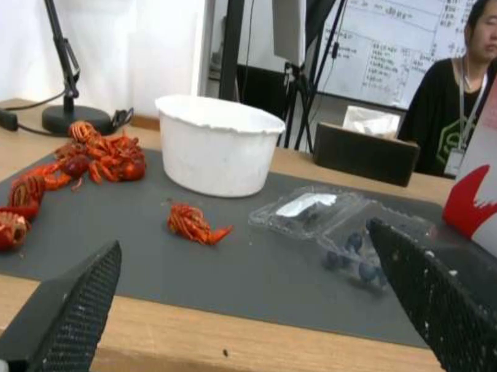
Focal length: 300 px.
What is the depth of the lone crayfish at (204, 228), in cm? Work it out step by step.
Physical size ≈ 7.0 cm
Edges: (169, 213), (224, 237)
Apparent size = √((224 − 169)² + (237 − 213)²) = 60 px
Distance = focal length × physical size / apparent size = 300 × 7.0 / 60 = 35.0 cm
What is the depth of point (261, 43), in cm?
245.7
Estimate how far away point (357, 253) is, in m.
0.371
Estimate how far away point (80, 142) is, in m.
0.583
